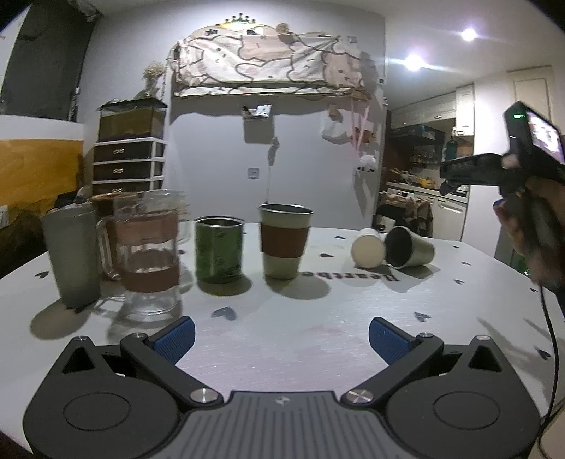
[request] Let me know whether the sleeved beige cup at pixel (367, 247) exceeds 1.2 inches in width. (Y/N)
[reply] Y.
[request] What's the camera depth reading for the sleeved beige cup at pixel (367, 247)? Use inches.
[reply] 18.2
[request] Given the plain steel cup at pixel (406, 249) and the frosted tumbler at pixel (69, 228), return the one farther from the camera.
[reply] plain steel cup
